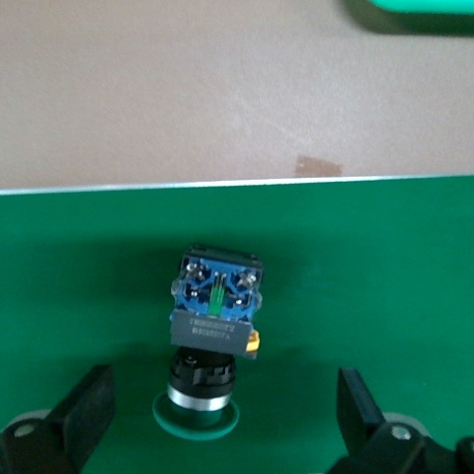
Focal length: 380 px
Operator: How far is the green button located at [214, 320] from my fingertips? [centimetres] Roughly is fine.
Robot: I'd put it at 3 cm.
